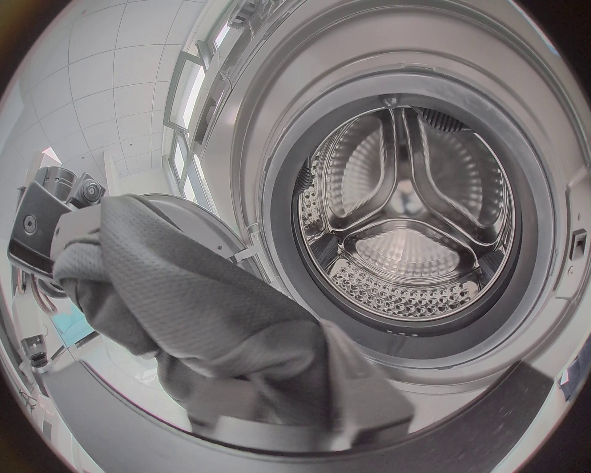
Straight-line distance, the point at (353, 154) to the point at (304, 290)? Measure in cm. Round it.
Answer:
37
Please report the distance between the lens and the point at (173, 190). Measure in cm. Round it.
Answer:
312
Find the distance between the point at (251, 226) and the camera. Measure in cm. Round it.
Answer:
27
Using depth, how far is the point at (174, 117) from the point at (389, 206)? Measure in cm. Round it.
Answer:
325
